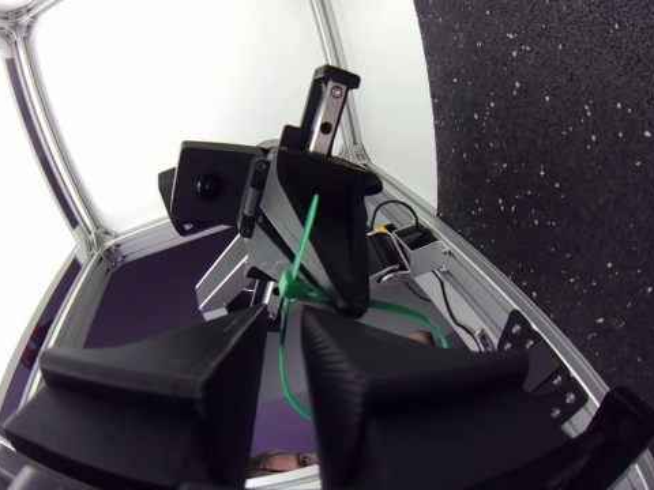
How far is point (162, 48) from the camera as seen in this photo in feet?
1.76

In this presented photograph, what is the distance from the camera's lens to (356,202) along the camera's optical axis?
5.80 inches

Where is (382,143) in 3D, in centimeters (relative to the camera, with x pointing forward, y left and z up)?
(65.2, -12.6, 22.1)

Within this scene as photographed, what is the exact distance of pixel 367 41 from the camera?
0.51 metres

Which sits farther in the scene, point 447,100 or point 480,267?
point 480,267

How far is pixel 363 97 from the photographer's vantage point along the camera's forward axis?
2.129ft

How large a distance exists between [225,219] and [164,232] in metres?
0.67

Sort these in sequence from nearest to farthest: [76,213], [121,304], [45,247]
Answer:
1. [45,247]
2. [76,213]
3. [121,304]

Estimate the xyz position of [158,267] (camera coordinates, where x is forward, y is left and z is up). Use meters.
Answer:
(1.623, 0.977, -0.142)

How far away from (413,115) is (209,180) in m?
0.42

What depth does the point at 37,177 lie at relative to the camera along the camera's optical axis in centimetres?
49.5

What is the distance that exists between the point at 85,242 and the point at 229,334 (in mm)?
849

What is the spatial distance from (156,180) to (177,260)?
1.09 metres

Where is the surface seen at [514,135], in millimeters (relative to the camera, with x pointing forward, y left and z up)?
(274, -205, 112)

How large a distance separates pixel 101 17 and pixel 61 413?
2.759 feet

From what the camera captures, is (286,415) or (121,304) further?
(121,304)

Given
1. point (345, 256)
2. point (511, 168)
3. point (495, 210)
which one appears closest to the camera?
point (345, 256)

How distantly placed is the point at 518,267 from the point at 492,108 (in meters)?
0.19

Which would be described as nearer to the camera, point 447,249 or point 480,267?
point 480,267

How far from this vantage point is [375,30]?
1.509ft

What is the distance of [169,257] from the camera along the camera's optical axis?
167.7 centimetres

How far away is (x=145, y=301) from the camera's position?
144.2 centimetres

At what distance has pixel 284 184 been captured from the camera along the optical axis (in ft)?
0.43
